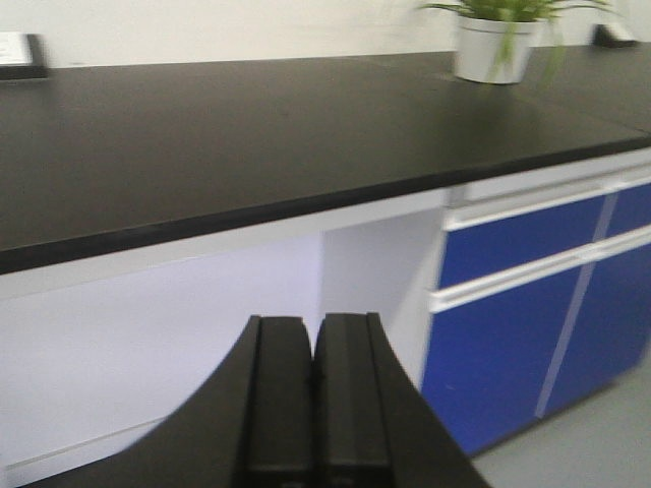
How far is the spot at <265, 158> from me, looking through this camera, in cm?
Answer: 65.4 centimetres
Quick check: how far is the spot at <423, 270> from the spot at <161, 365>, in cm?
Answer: 60.9 centimetres
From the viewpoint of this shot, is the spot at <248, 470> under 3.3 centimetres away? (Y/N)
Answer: N
